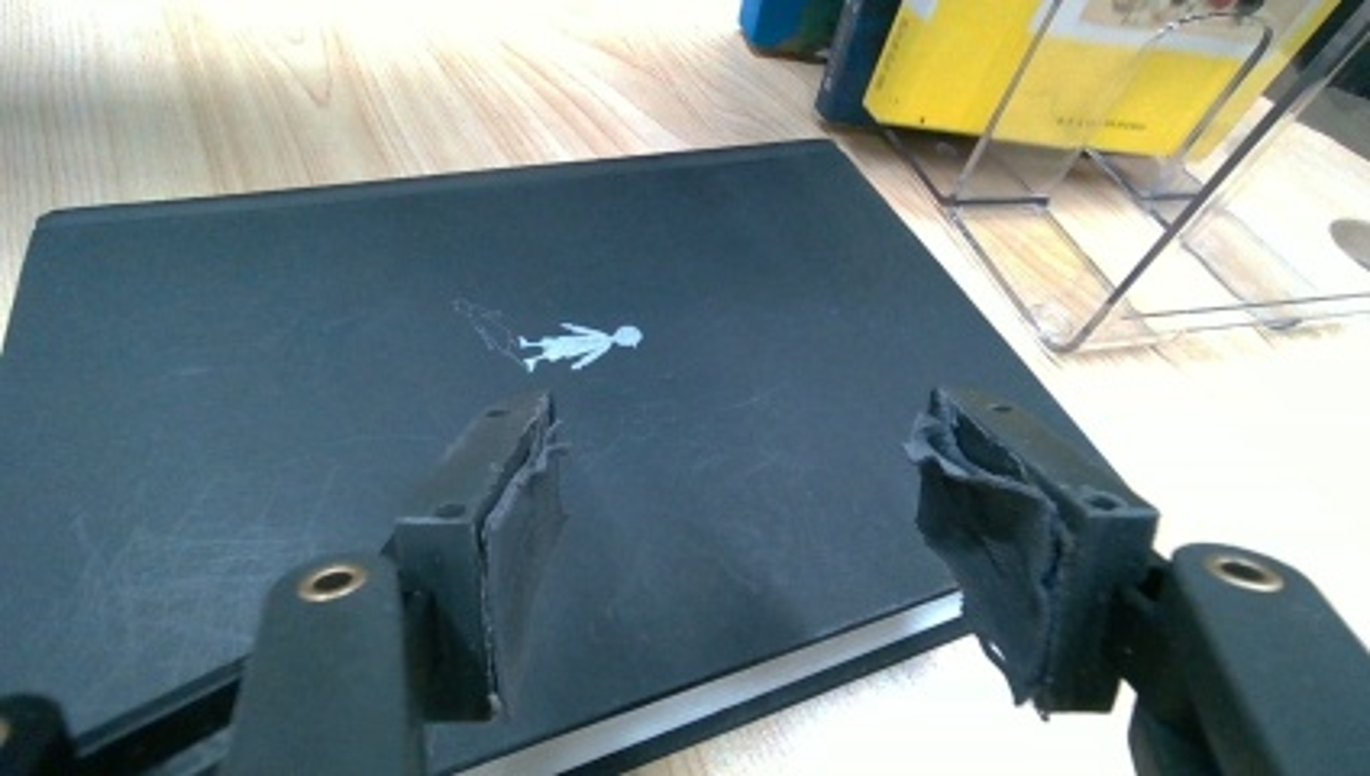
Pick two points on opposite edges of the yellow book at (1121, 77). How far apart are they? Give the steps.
Actual size ≈ 14.5 cm
Opposite edges: (874, 77), (1271, 77)
Apparent size = 1271 − 874 = 397 px
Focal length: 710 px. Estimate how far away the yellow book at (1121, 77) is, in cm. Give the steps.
Distance = focal length × actual size / apparent size = 710 × 14.5 / 397 = 25.9 cm
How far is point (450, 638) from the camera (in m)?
0.067
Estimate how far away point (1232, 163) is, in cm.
17.0
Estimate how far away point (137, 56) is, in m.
0.264
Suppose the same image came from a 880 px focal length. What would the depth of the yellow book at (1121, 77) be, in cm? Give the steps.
Distance = focal length × actual size / apparent size = 880 × 14.5 / 397 = 32.1 cm
